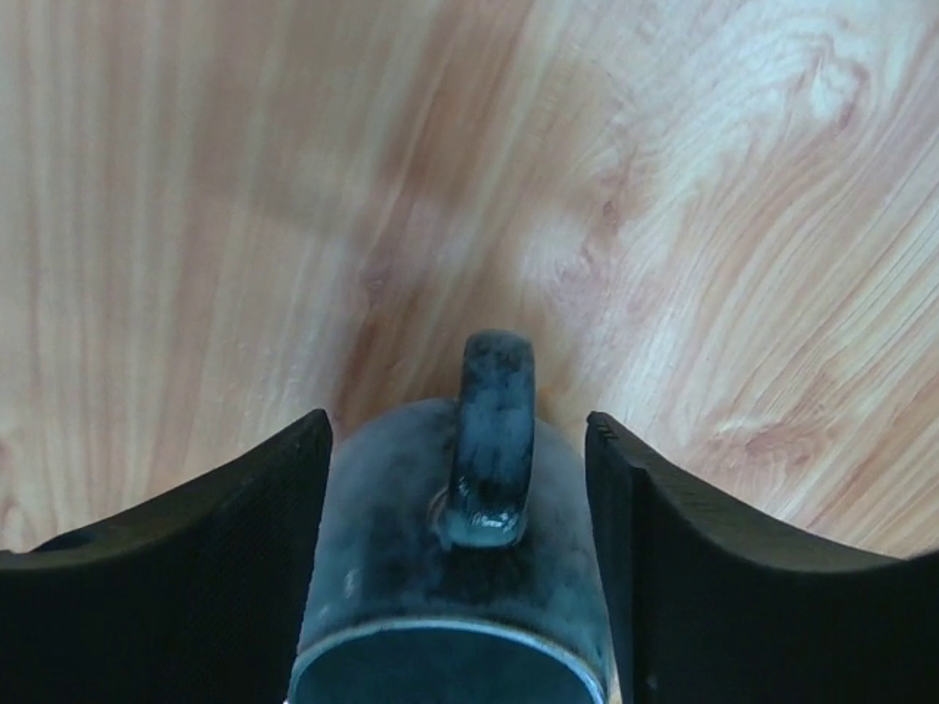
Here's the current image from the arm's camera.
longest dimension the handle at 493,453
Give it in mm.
Maybe 47 millimeters.
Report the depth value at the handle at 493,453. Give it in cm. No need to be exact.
Roughly 13 centimeters from the viewpoint.
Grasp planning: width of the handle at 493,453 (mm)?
About 16 millimeters.
